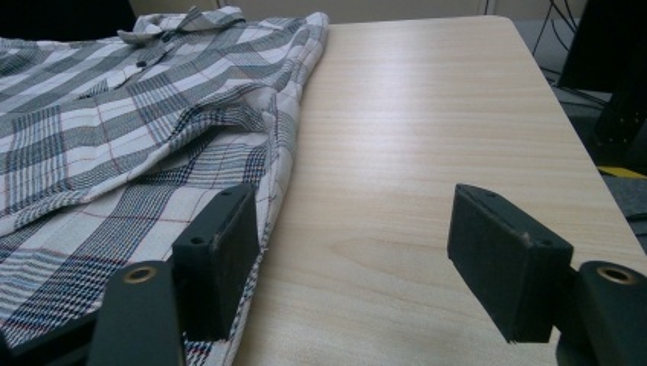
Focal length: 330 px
point 113,170 camera distance: 212 millimeters
point 466,96 ↔ point 200,54 distance: 300 millimeters
point 466,96 distance from lens: 242 millimeters
farthest of point 324,136 and point 528,174: Point 324,136
